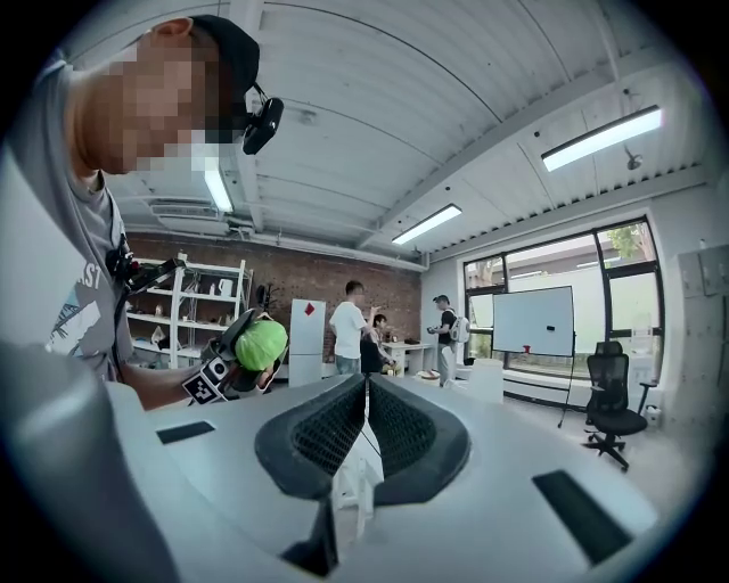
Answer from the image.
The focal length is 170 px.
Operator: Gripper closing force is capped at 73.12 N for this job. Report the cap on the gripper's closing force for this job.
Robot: The gripper's closing force is capped at 73.12 N.
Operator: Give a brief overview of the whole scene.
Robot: A fisheye view shows a bright indoor room with a white ceiling, a brick back wall, shelves and large windows. A person in a cap leans in from the left holding a round green object, while other people gather near a table in the background. Dark gripper jaws fill the lower middle of the view.
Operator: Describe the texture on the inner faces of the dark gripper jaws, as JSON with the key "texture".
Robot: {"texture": "mesh-like grid"}
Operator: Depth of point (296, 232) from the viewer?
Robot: 327 cm.
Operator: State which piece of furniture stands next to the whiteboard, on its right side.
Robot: A black office chair stands to the right of the whiteboard.
